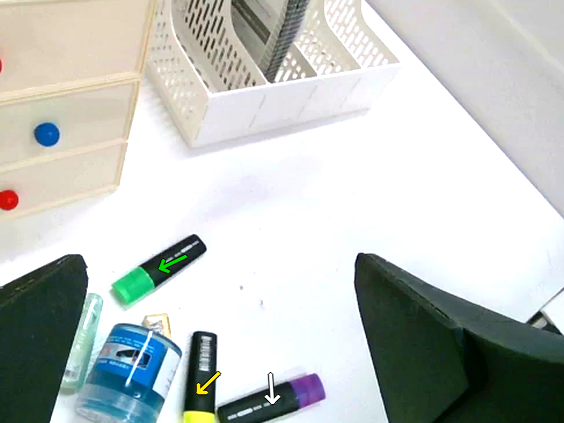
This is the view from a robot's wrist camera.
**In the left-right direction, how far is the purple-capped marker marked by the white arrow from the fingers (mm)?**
right by 40

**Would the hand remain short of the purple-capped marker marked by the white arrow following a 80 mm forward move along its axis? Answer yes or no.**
No.

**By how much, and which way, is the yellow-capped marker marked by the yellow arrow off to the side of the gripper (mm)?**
left by 26

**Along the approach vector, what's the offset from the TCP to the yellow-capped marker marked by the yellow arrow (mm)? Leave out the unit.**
46

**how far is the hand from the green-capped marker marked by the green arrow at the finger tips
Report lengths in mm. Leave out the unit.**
303

